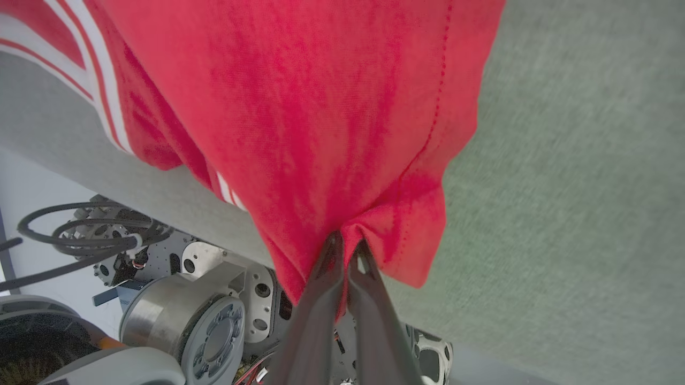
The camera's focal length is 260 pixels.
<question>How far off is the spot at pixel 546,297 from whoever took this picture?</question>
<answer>10.7 cm.</answer>
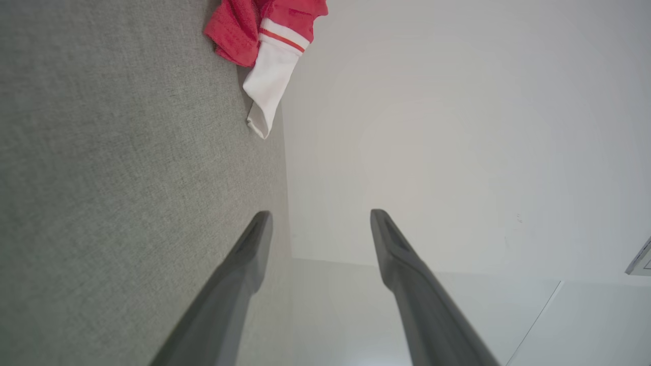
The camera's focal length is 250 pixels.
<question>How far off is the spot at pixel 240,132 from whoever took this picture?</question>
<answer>23.9 cm.</answer>
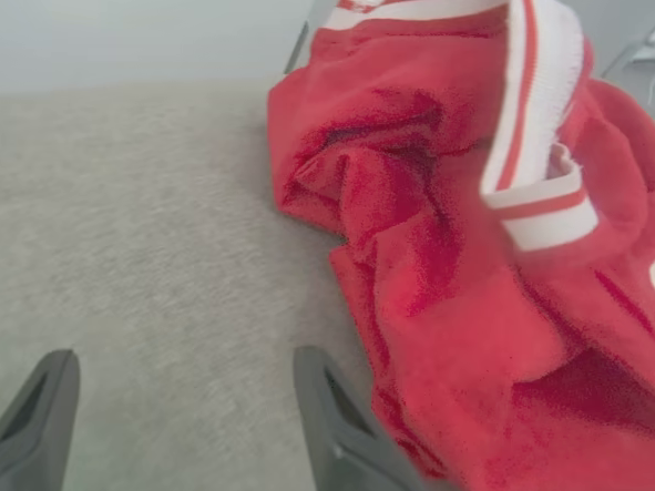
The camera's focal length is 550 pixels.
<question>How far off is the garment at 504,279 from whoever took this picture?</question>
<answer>16.9 cm.</answer>
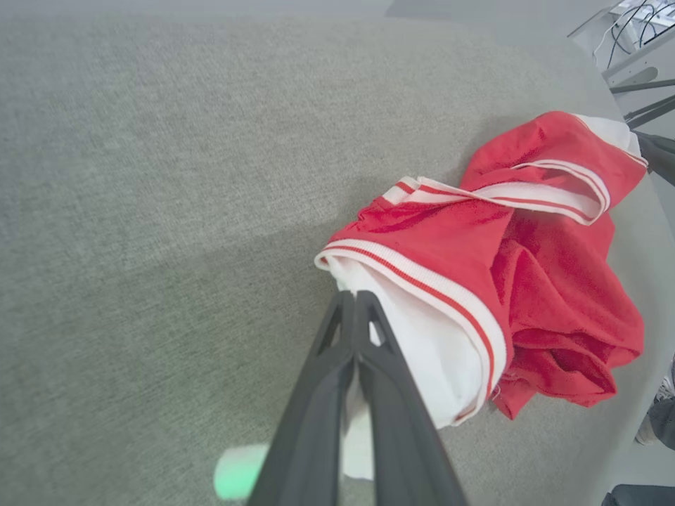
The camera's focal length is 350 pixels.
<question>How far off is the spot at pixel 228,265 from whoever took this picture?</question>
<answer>18.5 cm.</answer>
